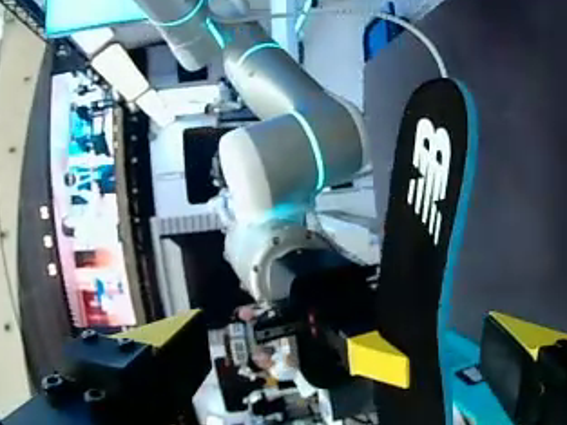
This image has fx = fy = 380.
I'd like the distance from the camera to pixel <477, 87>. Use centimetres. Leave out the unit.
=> 53.8
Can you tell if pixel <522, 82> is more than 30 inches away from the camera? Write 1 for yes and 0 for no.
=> 0
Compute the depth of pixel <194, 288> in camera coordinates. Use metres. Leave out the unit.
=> 7.126
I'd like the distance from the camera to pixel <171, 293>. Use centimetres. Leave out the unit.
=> 740.7
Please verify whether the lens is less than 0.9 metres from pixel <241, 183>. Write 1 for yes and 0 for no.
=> 1
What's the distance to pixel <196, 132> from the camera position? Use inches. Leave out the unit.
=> 252.3
